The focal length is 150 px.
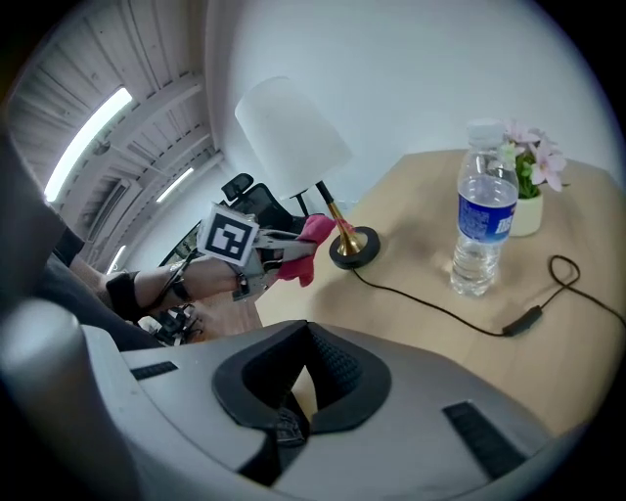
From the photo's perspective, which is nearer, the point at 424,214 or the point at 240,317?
the point at 424,214

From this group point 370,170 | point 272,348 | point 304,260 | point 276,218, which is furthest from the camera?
point 276,218

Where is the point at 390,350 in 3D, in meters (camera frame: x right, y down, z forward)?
(0.043, 0.054, 0.063)

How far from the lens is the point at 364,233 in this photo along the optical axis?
1.169ft

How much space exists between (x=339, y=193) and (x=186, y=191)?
4.221m

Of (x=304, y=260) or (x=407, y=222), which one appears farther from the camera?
(x=407, y=222)

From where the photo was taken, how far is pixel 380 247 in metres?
0.329

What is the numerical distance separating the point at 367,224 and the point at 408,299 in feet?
0.848

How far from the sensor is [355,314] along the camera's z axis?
0.819ft

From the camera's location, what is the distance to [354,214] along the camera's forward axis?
49.4 cm

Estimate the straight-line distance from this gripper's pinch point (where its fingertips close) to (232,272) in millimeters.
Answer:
160

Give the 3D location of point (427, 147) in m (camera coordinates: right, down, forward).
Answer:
(0.585, -0.505, 0.524)

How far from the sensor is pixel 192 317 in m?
2.167

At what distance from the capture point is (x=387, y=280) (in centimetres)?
26.1

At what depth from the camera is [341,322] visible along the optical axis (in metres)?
0.253

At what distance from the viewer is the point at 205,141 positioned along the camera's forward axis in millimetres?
2883

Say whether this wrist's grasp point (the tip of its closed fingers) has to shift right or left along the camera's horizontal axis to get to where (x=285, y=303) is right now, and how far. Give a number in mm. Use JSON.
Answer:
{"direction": "left", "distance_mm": 56}

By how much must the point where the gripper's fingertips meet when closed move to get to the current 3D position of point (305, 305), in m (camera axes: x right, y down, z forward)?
(-0.001, 0.077, 0.222)

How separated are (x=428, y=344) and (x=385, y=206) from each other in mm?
391

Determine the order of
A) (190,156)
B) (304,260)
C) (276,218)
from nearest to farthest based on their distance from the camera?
(304,260), (276,218), (190,156)

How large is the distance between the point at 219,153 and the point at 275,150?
4.779 metres

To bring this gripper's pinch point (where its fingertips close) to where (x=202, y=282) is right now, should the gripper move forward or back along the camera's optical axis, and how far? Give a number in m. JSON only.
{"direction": "forward", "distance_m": 0.089}

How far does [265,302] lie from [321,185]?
0.351 meters

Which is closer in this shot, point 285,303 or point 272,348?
point 272,348

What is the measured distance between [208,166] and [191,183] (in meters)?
0.670

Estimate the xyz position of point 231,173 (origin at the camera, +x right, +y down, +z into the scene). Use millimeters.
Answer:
(-2175, -2119, 3587)

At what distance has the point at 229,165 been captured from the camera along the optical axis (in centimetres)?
351.0
